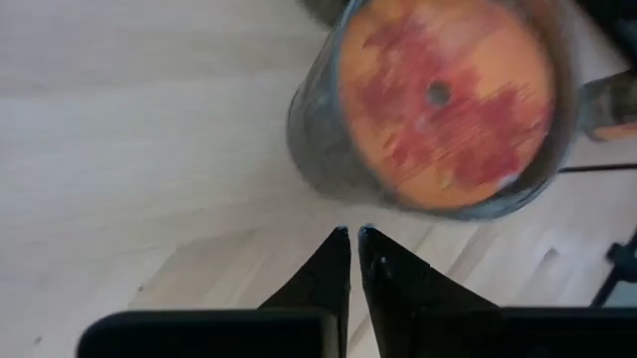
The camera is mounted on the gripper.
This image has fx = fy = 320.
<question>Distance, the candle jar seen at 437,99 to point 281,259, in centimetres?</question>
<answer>24.4 cm</answer>
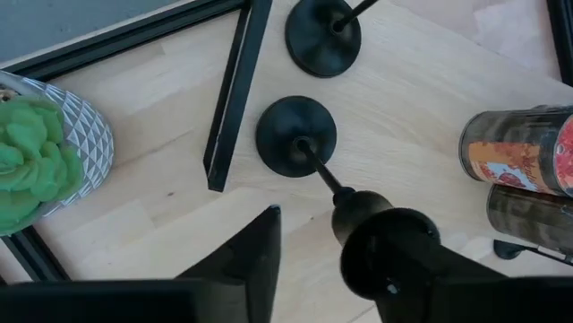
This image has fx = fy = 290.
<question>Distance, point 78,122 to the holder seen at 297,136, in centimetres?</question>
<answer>18.4 cm</answer>
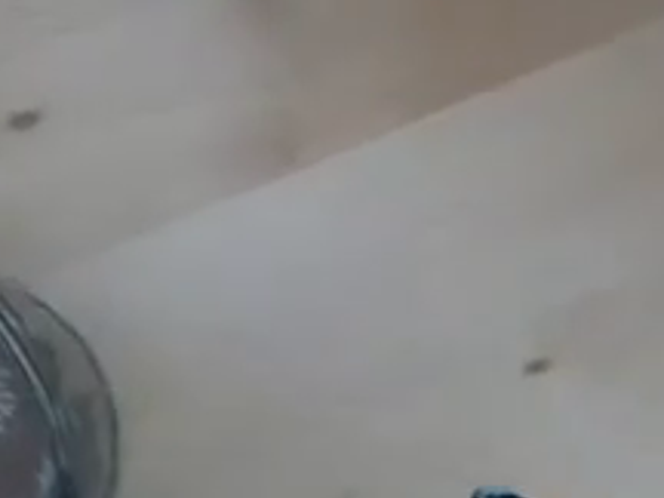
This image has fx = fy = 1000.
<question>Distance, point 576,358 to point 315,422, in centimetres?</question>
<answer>5.3 cm</answer>
